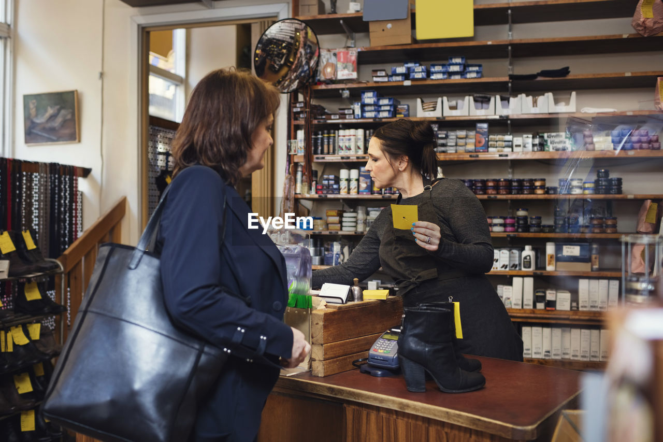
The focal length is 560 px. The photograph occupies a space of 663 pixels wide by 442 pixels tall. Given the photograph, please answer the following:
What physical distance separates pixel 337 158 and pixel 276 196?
82cm

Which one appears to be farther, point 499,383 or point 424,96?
point 424,96

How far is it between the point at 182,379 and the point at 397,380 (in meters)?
0.76

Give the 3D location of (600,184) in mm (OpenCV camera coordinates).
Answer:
(1844, -248, 3828)

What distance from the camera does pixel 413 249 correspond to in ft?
7.29

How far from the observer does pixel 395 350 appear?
173cm

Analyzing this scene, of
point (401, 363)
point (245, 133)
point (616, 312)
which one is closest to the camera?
point (616, 312)

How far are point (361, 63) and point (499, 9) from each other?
1251 millimetres

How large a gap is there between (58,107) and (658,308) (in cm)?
604

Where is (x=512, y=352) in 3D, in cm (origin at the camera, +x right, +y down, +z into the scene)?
(72, 52, 223)

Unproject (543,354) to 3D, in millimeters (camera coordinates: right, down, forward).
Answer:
(1565, 982, 4121)

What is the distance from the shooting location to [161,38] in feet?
22.4

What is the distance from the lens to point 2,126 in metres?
5.63

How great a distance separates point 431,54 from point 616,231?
3254mm

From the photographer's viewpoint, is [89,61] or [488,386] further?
[89,61]

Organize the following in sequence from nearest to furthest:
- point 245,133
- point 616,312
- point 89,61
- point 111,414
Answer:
point 616,312 → point 111,414 → point 245,133 → point 89,61

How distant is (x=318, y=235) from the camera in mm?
4680

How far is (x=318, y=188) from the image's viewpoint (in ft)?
15.2

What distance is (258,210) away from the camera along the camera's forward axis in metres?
4.41

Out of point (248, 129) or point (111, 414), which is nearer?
point (111, 414)

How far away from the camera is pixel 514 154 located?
4.19m

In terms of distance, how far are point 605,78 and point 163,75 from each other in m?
4.92

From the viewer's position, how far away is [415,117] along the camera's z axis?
4617 millimetres
